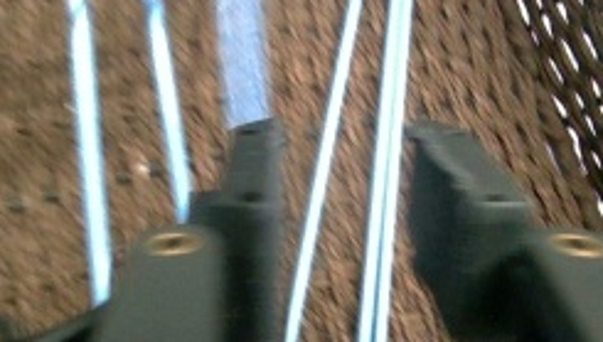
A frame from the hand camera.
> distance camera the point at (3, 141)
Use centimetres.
I'd say 17 centimetres.
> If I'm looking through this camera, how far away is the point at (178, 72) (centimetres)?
Looks like 20 centimetres.
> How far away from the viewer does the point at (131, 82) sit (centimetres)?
About 19 centimetres from the camera.
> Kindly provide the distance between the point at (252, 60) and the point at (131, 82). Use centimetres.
About 5 centimetres, straight-line.
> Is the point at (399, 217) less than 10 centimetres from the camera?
No
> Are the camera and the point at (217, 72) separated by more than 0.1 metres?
Yes
